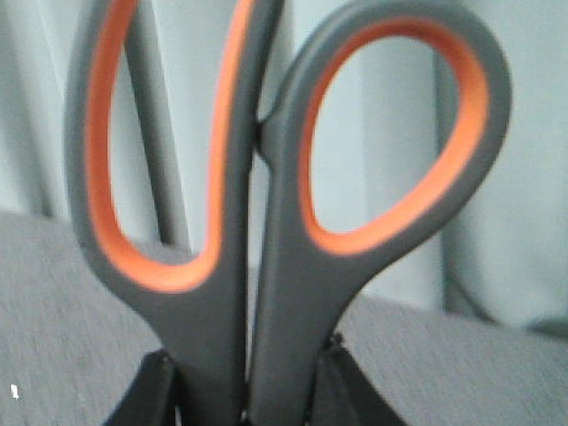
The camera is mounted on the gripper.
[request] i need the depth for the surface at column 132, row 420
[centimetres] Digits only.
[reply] 8.4
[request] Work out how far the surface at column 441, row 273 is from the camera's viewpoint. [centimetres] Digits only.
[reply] 53.6
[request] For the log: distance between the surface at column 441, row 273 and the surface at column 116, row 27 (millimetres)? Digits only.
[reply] 479
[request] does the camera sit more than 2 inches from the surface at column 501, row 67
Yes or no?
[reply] Yes.
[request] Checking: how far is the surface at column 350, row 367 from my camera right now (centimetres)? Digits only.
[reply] 10.3
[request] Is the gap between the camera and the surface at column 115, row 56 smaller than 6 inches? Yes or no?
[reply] Yes.
